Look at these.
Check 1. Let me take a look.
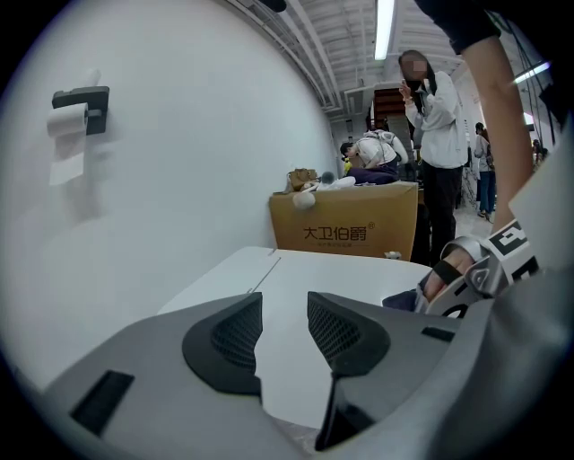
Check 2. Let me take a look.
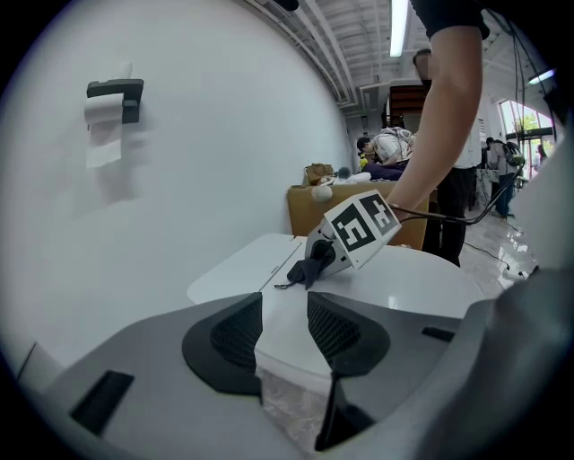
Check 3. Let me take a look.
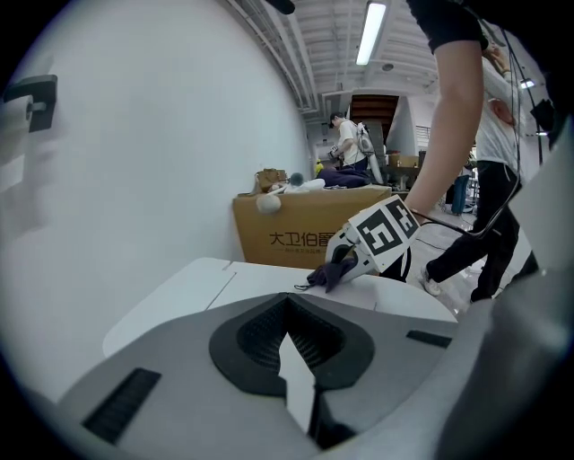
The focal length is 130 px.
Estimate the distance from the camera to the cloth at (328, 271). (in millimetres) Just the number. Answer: 258
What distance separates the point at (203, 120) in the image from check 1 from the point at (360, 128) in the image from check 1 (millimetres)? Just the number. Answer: 3847
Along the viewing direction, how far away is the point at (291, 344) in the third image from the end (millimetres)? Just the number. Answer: 167
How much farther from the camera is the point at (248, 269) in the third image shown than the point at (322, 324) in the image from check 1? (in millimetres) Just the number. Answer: 275
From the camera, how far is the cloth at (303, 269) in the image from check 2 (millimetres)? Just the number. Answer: 257
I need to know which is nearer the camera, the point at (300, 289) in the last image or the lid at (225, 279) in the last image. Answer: point at (300, 289) in the last image
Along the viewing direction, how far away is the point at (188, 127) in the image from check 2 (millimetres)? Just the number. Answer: 362
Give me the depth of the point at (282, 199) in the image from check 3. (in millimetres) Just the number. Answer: 601
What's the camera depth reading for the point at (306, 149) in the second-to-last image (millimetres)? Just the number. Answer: 1080
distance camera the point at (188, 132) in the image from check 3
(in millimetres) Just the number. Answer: 431
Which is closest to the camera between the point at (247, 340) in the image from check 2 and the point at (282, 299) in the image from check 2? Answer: point at (247, 340) in the image from check 2
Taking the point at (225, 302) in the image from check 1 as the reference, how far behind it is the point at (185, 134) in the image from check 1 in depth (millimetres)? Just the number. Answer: 303
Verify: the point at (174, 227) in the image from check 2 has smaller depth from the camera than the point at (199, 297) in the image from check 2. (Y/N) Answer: N
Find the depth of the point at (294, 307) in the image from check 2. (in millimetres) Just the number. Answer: 225
